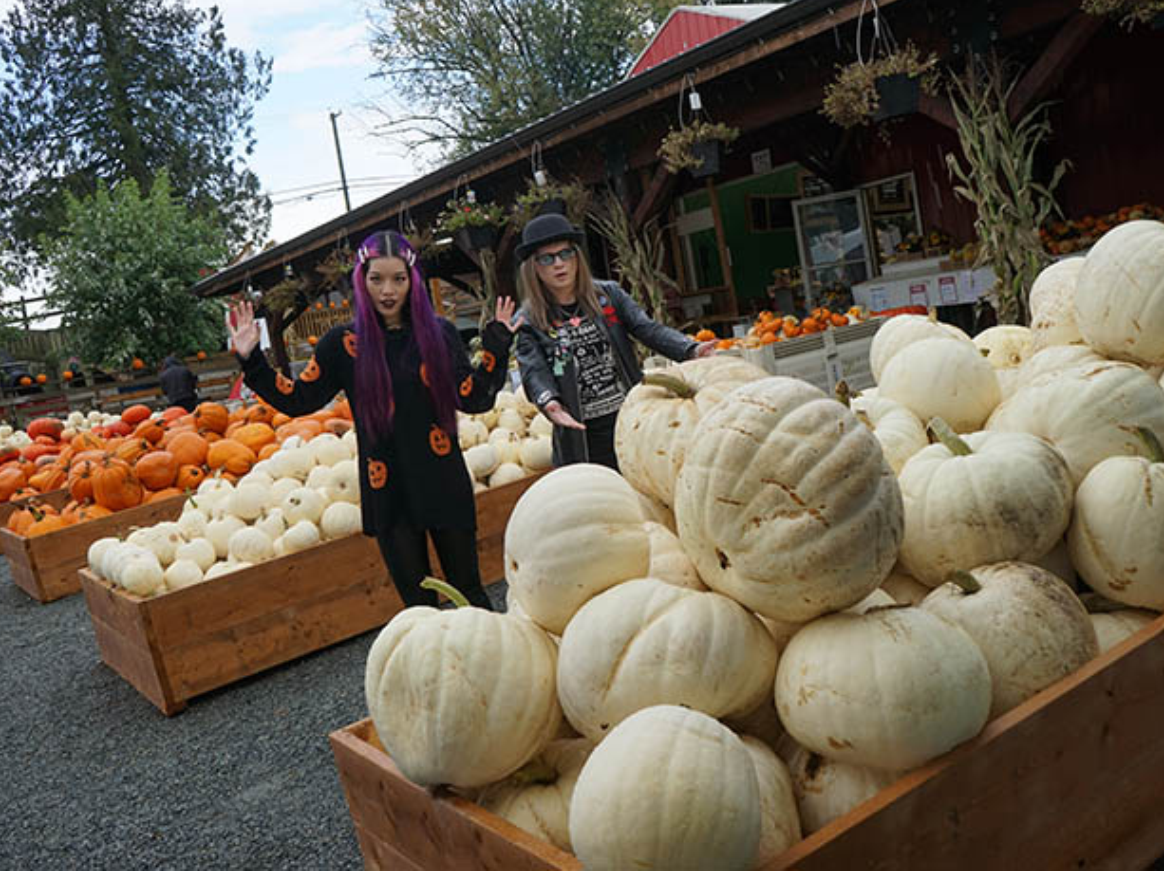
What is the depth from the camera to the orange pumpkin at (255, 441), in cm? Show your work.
Edges: (236, 428), (268, 455)
Physical size across the view ~ 28.9 cm
Size in pixels = sqrt((268 - 236)**2 + (455 - 428)**2) = 42 px
Focal length ~ 900 px
Distance = focal length * physical size / size in pixels = 900 * 28.9 / 42 = 619.3 cm
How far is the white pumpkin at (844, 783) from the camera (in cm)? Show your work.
Edges: (791, 779), (894, 779)
Physical size across the view ~ 14.7 cm
Size in pixels = 894 - 791 = 103 px
Distance = focal length * physical size / size in pixels = 900 * 14.7 / 103 = 128.4 cm
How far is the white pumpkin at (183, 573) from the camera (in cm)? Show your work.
Edges: (164, 574), (204, 574)
Physical size across the view ~ 17.4 cm
Size in pixels = 204 - 164 = 40 px
Distance = focal length * physical size / size in pixels = 900 * 17.4 / 40 = 391.5 cm
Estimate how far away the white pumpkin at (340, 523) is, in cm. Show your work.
Edges: (319, 521), (361, 521)
Physical size across the view ~ 19.5 cm
Size in pixels = 361 - 319 = 42 px
Distance = focal length * physical size / size in pixels = 900 * 19.5 / 42 = 417.9 cm
